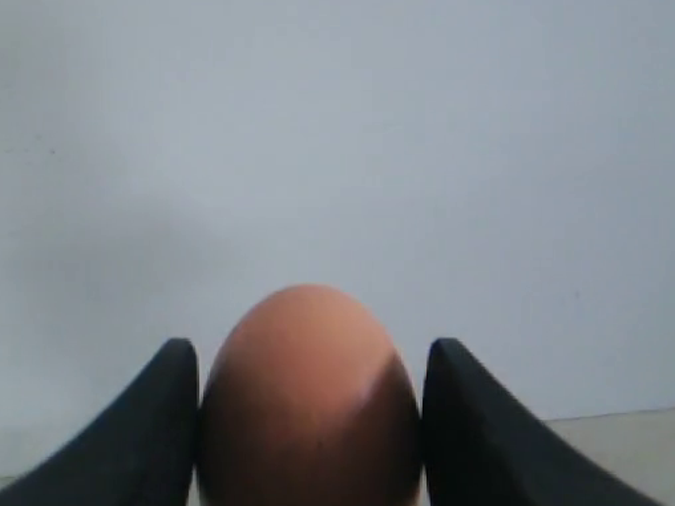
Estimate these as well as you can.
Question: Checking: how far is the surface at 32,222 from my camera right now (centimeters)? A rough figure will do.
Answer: 44 cm

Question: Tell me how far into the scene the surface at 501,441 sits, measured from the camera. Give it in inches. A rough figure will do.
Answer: 3 in

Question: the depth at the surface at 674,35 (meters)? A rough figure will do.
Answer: 0.39 m

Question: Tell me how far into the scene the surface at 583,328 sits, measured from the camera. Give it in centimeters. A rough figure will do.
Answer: 47 cm

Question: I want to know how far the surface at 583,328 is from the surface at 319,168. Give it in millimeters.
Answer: 215 mm

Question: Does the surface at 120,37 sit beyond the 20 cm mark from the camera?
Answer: yes

